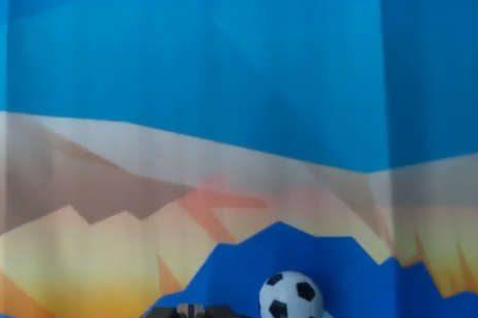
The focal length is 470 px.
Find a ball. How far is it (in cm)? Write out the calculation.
Pixel: (291, 301)
Edge pixels: (261, 291), (323, 310)
Size in the image = √((323 − 261)² + (310 − 291)²) = 65 px
Physical size ≈ 3.4 cm
Distance from the camera = focal length × physical size / size in the image = 470 × 3.4 / 65 = 24.6 cm
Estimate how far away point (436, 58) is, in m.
0.28
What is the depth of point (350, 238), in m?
0.28
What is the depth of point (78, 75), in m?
0.29
